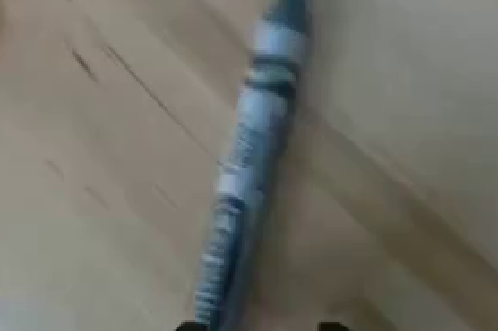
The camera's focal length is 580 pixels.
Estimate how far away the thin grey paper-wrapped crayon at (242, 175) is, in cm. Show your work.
Real span ≈ 1.0 cm
Endpoints: (221, 170), (273, 183)
Span in the image = √((273 - 221)² + (183 - 170)²) = 54 px
Distance = focal length · real span / span in the image = 580 · 1.0 / 54 = 10.7 cm
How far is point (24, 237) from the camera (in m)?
0.132
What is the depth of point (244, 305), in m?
0.118
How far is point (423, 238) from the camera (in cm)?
10.6
